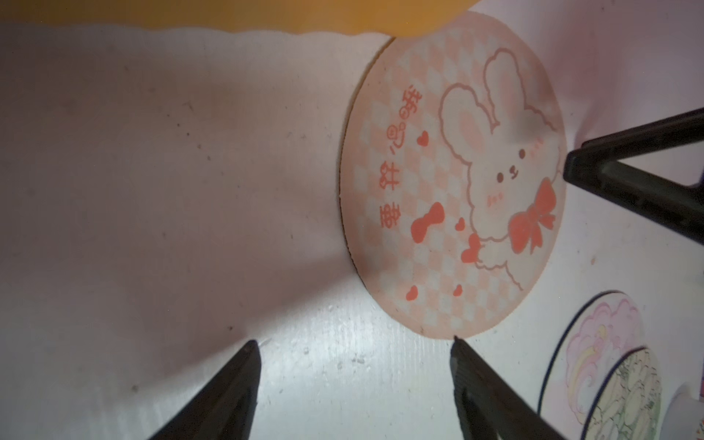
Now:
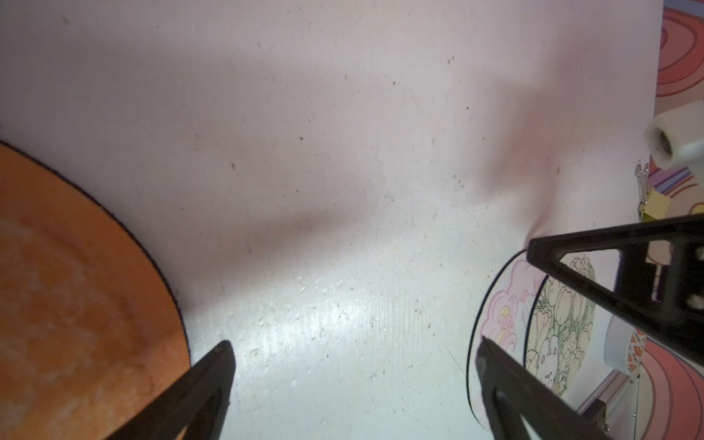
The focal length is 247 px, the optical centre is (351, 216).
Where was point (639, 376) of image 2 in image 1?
out of view
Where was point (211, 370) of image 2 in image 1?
on the gripper
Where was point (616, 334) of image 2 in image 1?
[673, 429]
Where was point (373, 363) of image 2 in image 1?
out of view
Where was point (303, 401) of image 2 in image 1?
out of view
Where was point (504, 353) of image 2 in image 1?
on the gripper
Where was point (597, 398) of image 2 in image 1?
out of view
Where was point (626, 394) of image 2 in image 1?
out of view
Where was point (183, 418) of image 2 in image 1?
on the gripper
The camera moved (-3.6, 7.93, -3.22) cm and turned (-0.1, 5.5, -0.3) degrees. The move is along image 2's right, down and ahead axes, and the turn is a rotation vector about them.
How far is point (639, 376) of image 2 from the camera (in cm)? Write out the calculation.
Match in image 1: out of view, so can't triangulate
Estimated depth ≈ 48.9 cm
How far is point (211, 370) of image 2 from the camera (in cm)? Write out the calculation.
Match in image 1: it moves with the camera, so can't triangulate
Estimated depth ≈ 8.1 cm
